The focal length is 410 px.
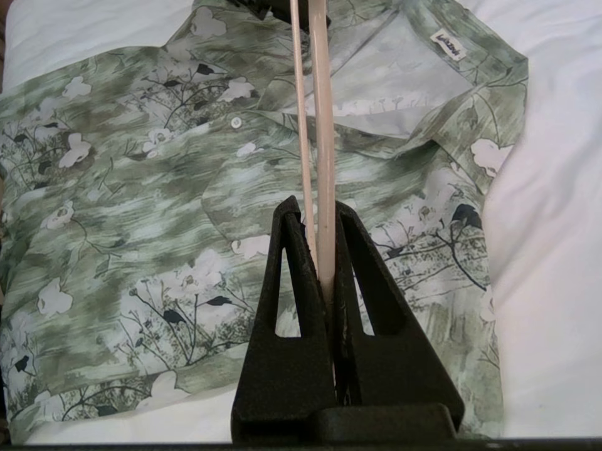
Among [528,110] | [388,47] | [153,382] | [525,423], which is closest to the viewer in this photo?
[525,423]

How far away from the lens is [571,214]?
322 mm

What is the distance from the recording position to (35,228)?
0.437 meters

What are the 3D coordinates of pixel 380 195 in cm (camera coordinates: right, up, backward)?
(7.1, 2.7, -37.1)

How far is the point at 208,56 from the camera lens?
48.8cm

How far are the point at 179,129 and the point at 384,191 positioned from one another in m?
0.250

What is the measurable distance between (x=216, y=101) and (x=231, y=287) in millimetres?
239

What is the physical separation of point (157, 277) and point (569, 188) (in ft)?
1.172

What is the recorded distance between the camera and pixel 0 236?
0.479m

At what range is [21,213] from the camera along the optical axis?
0.459m

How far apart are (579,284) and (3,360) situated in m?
0.522

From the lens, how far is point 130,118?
0.498 meters

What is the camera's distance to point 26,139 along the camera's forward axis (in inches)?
20.37

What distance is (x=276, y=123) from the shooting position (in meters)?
0.432

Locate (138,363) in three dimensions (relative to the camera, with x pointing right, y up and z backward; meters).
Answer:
(-0.138, -0.117, -0.335)

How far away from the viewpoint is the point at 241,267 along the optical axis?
357 mm

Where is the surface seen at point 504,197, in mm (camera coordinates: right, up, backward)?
(168, 23, -341)

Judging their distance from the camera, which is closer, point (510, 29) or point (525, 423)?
point (525, 423)

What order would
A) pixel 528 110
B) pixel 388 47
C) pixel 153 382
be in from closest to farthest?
pixel 153 382
pixel 528 110
pixel 388 47

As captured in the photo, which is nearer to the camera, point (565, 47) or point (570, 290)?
point (570, 290)

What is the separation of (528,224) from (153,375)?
32.3cm

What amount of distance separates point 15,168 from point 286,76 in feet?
1.179

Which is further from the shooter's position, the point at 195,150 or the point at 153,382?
the point at 195,150
